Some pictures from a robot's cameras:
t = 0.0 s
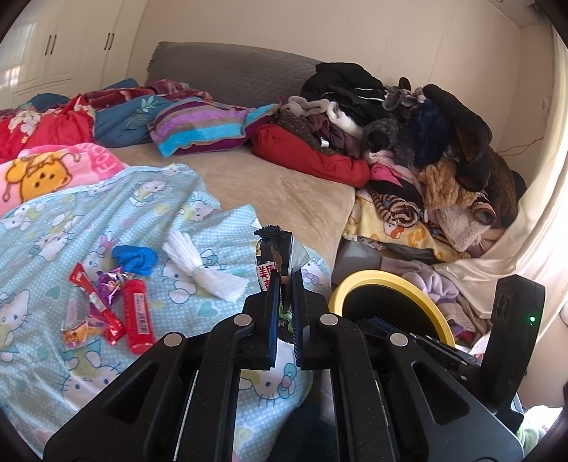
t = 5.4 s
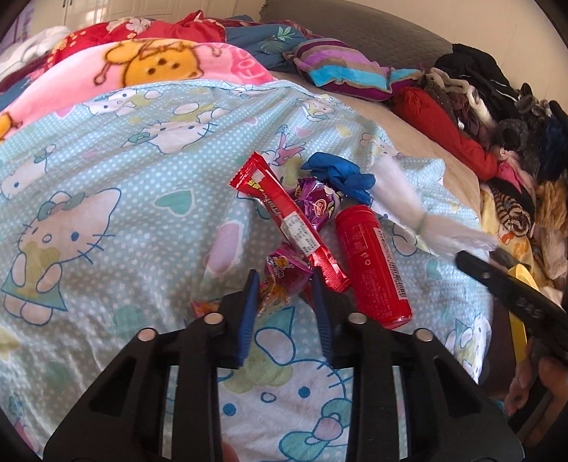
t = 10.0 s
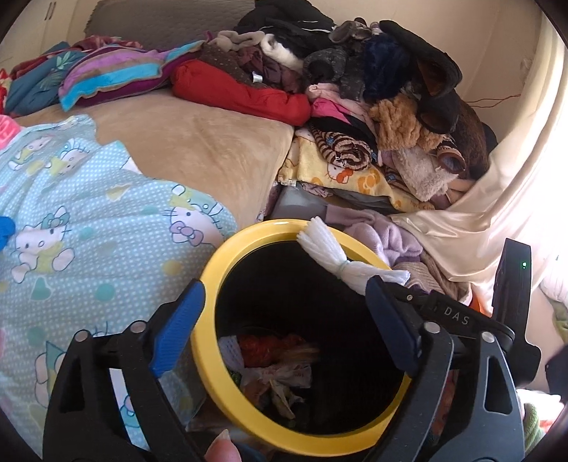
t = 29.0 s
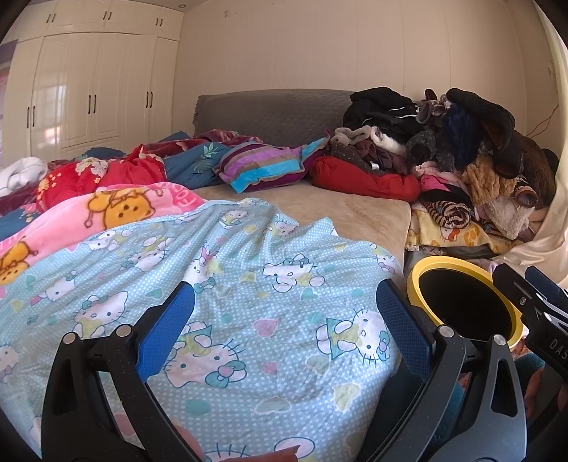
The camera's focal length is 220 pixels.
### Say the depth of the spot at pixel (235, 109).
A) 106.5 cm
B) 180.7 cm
B)

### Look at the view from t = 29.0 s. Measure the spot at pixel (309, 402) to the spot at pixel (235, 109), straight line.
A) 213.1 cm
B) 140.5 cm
A)

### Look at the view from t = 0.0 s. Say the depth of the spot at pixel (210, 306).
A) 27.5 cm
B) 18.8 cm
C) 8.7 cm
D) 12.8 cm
A)

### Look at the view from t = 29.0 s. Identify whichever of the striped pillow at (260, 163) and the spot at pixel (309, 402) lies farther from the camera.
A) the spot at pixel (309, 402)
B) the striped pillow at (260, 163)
B)

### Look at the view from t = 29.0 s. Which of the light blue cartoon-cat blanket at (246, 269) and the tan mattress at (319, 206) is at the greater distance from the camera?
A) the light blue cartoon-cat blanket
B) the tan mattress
B)

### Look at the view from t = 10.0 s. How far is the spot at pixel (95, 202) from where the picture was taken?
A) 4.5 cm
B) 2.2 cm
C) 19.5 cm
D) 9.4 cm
C)

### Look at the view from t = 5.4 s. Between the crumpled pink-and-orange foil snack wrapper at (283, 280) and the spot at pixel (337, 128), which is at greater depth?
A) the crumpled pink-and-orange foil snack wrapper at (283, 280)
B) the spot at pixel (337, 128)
B)

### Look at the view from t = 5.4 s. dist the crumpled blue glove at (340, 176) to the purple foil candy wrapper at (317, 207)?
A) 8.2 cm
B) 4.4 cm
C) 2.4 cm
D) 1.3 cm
B)

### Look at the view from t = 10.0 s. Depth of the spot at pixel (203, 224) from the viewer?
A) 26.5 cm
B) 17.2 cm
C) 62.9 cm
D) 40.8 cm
A)

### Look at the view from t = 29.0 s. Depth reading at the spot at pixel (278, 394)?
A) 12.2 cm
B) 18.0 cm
B)

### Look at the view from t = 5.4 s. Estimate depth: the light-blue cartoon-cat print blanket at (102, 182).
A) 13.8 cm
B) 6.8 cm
A)

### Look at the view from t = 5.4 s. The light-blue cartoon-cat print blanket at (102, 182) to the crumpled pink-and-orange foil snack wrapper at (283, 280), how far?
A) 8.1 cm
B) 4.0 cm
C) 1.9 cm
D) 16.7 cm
D)

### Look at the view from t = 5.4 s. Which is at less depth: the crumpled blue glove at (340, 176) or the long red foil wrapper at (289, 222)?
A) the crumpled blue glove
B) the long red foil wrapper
B)

